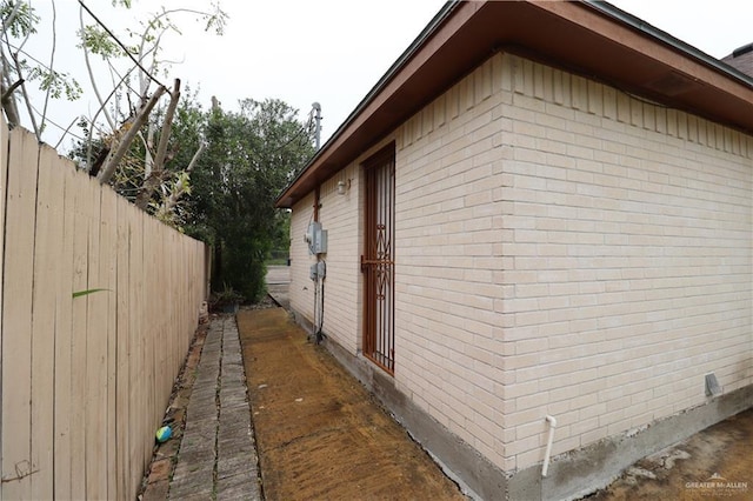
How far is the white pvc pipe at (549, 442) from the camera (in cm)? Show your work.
Opposite edges: (550, 415), (546, 477)
Physical span ≈ 39.3 cm
Span in pixels = √((550 - 546)² + (477 - 415)²) = 62 px
Focal length ≈ 320 px
Distance = focal length · physical span / span in pixels = 320 · 39.3 / 62 = 202.8 cm
